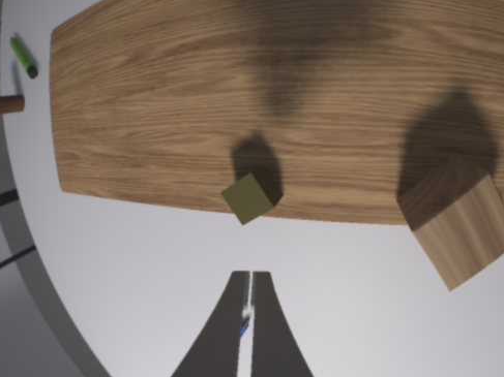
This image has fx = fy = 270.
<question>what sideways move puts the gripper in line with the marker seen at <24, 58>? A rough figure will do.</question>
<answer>It's 32 centimetres left.</answer>
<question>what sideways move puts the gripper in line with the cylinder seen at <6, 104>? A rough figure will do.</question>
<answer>It's 35 centimetres left.</answer>
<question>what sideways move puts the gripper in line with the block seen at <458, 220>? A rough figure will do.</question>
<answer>It's 10 centimetres right.</answer>
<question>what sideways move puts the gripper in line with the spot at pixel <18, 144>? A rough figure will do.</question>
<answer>It's 38 centimetres left.</answer>
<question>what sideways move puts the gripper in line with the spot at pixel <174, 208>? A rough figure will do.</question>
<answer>It's 7 centimetres left.</answer>
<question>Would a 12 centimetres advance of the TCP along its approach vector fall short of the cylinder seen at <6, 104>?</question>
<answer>Yes</answer>
